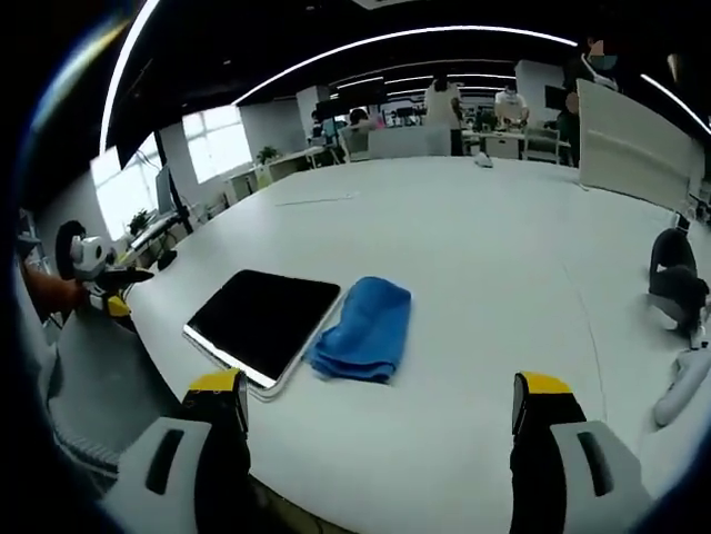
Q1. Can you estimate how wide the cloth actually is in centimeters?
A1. 6.4 cm

